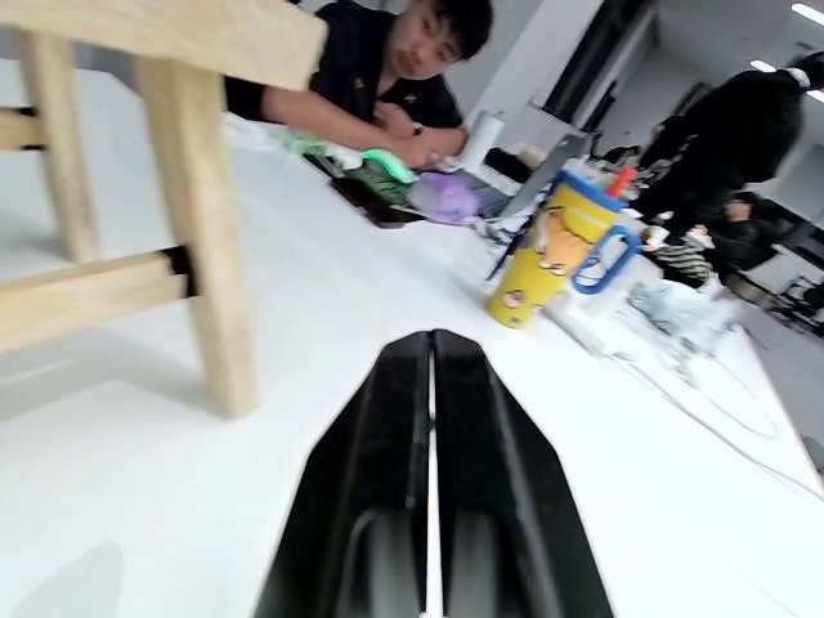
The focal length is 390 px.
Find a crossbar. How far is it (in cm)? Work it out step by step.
Position in the image: (76, 299)
Edges: (78, 266), (96, 326)
Size in pixels = sqrt((96 - 78)^2 + (326 - 266)^2) = 63 px
True size: about 2.4 cm
Distance = focal length * true size / size in pixels = 390 * 2.4 / 63 = 14.9 cm
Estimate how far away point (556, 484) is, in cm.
6.1
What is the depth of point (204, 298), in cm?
19.1
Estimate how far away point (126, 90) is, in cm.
59.8
